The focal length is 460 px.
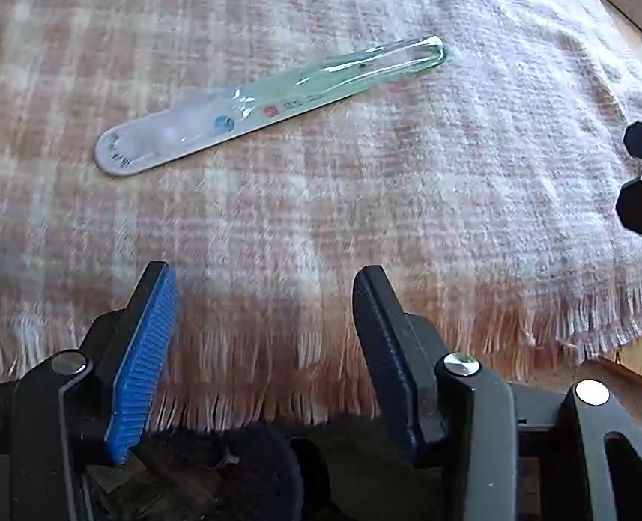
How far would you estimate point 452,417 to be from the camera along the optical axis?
77mm

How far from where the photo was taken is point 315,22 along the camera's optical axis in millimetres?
255

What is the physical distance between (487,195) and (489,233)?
23 mm

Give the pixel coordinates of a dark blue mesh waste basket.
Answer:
(201, 518)

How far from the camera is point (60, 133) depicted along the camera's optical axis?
182mm

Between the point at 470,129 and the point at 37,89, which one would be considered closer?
the point at 37,89

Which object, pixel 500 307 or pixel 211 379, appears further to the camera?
pixel 500 307

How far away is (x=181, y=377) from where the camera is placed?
0.19 metres

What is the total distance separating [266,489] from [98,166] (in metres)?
0.42

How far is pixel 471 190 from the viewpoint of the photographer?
0.24 meters

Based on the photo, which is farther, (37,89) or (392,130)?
(392,130)

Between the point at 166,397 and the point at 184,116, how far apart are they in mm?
130

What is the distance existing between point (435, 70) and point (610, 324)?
7.72 inches

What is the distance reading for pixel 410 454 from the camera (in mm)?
75

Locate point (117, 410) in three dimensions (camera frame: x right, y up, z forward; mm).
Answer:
(-34, -28, 73)

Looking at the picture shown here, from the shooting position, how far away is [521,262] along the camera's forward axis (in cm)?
22.9

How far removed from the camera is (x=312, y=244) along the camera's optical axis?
0.682 ft

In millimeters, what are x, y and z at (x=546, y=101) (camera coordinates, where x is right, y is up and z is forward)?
(163, 103, 286)

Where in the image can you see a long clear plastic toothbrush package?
(268,106)
